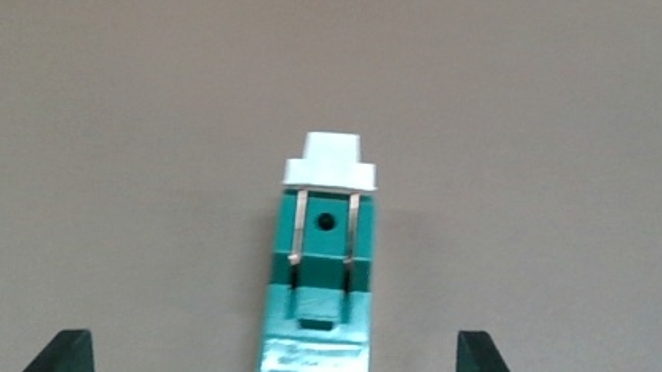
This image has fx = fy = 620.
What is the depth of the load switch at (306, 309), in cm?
25.2
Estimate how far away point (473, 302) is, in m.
0.286
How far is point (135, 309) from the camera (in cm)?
27.8
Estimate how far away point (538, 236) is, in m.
0.309
